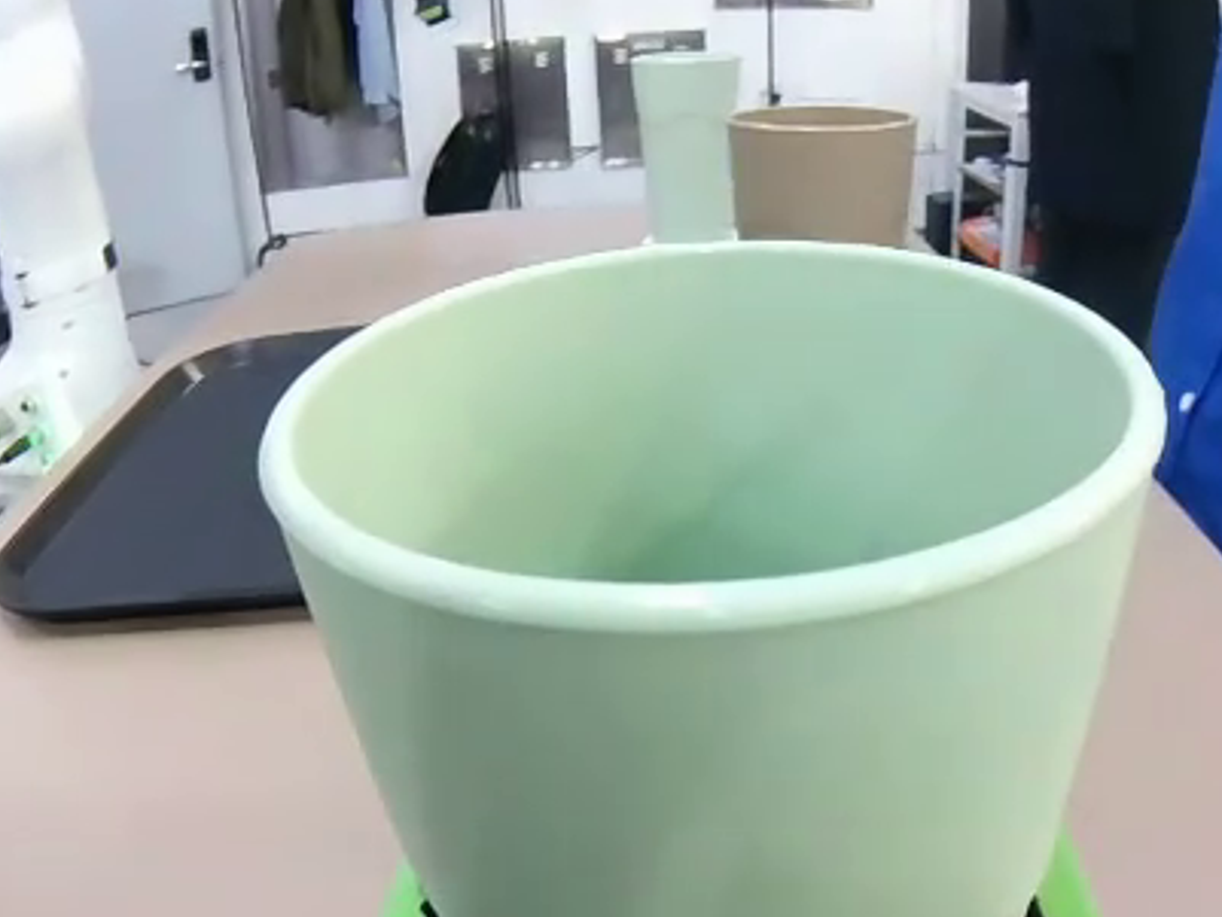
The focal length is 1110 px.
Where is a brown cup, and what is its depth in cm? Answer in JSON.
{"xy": [818, 169], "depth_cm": 44.2}
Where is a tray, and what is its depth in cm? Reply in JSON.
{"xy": [159, 528], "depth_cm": 48.3}
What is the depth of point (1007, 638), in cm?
7.3
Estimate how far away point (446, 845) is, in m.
0.087
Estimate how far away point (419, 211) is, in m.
4.102
